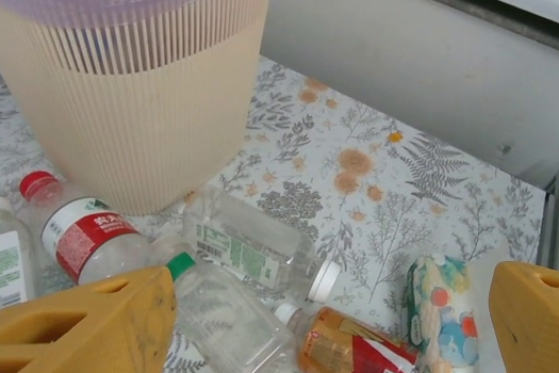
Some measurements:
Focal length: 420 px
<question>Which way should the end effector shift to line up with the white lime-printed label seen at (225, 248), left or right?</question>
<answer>left</answer>
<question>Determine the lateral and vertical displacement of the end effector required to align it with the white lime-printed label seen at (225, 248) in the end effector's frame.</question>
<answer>left 10.0 cm, then down 20.7 cm</answer>
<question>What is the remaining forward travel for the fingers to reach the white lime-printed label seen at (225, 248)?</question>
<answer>about 24.6 cm</answer>
